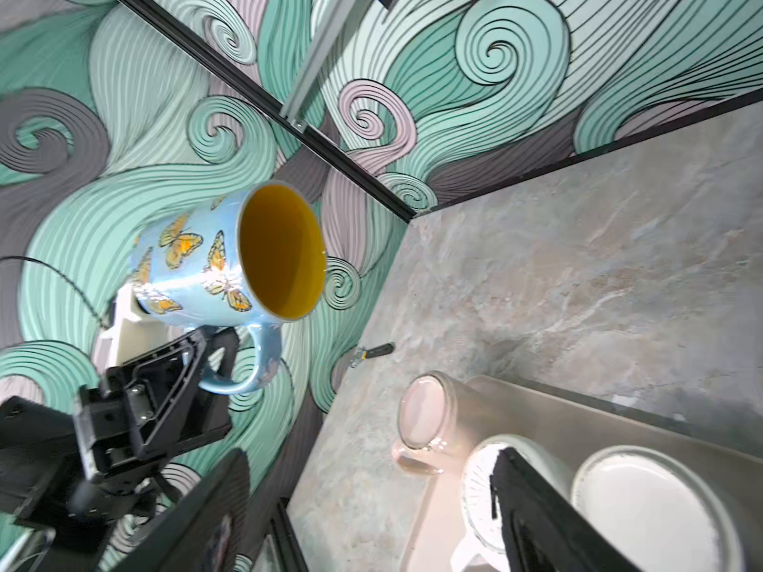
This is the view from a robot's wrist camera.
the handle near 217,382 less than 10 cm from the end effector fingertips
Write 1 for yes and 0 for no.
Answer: 0
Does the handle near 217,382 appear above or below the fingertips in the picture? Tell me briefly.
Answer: In the picture, the handle near 217,382 is above the fingertips.
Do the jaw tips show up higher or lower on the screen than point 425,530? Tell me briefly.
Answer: In the frame, the jaw tips appear higher than point 425,530.
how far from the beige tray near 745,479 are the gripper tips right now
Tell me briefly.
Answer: 29.4 cm in a straight line.
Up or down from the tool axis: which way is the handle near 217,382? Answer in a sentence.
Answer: For pointing at the handle near 217,382, the required vertical shift in the tool frame is down.
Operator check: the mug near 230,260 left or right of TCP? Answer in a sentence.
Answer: That's left.
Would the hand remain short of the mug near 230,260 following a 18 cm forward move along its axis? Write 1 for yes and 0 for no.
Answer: 0
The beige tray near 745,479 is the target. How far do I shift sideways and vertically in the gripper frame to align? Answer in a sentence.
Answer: You'd move 25.6 cm to the right and 12.3 cm down.
